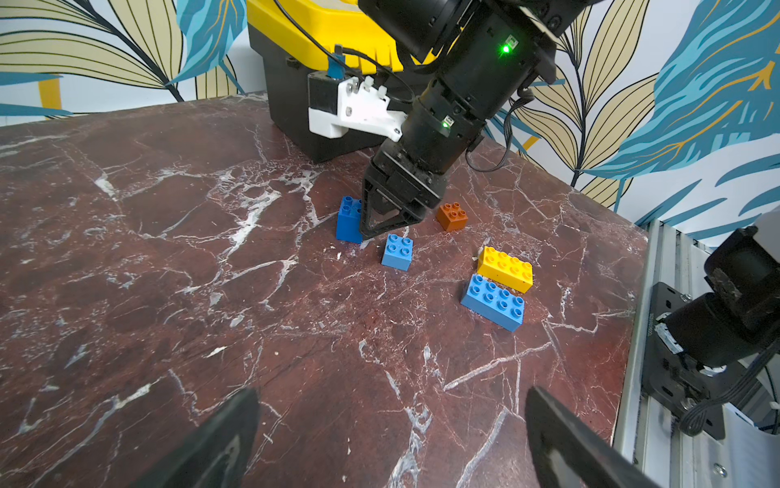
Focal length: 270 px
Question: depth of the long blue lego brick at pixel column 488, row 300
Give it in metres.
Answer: Approximately 0.299 m

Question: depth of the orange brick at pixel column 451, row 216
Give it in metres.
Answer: Approximately 0.381 m

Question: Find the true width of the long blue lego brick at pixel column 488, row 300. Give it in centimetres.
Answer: Approximately 3.6 cm

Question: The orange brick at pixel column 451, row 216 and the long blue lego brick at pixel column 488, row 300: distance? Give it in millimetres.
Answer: Approximately 127 mm

